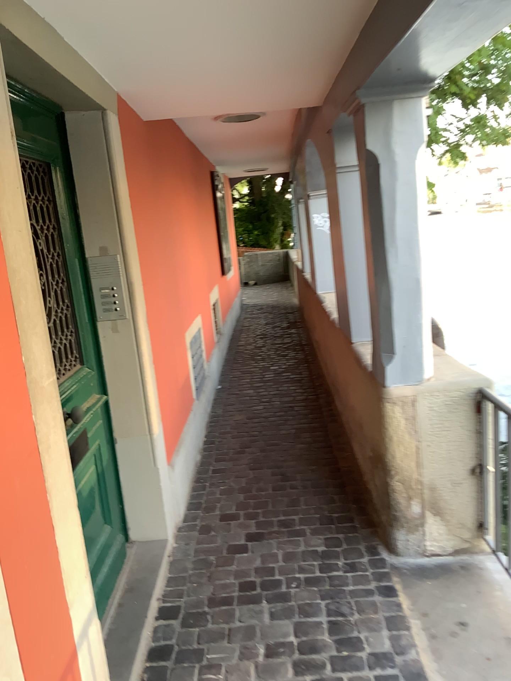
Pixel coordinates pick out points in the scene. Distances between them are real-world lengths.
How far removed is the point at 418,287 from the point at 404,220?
0.26m

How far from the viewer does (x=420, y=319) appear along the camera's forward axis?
2258 millimetres

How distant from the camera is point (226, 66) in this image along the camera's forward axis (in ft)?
7.09

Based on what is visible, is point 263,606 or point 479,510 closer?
point 263,606

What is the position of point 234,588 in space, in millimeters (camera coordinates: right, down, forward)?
(-91, 1013, 2311)

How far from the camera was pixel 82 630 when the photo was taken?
1497mm

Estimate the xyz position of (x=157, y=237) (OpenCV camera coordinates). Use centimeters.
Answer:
(-53, -54, 305)

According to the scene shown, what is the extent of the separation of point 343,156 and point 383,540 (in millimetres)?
1951

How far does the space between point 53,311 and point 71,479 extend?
675 mm

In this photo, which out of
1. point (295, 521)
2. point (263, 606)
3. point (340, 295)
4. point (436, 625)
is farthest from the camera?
point (340, 295)

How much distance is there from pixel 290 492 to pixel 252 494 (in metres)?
0.20

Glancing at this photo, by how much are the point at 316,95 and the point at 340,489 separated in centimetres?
201

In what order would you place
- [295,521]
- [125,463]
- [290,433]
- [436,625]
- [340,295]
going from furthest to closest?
[290,433] > [340,295] > [295,521] > [125,463] > [436,625]

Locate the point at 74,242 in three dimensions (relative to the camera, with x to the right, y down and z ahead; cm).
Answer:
(-73, -39, 230)

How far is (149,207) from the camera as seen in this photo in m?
2.92

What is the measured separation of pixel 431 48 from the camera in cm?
161

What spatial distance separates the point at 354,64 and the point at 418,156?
42 cm

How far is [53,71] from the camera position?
67.2 inches

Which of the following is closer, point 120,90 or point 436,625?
point 436,625

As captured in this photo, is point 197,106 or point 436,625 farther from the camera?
point 197,106

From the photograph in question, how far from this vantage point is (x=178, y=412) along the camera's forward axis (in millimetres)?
3461

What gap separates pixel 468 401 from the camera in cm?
230

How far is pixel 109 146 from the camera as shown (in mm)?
2322
